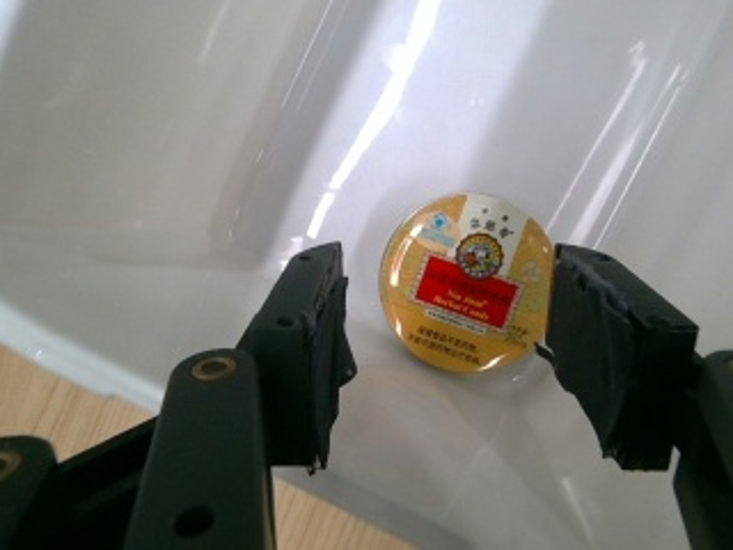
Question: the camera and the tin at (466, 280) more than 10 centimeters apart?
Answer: yep

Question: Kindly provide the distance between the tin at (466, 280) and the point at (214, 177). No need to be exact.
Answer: 12 centimeters

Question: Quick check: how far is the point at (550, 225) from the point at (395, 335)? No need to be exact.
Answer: 8 centimeters

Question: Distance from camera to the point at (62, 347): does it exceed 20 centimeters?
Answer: nope

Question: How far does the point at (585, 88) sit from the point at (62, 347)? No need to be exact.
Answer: 21 centimeters

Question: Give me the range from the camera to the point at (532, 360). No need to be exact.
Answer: 21 centimeters

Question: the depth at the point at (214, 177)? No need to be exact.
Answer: 22 centimeters

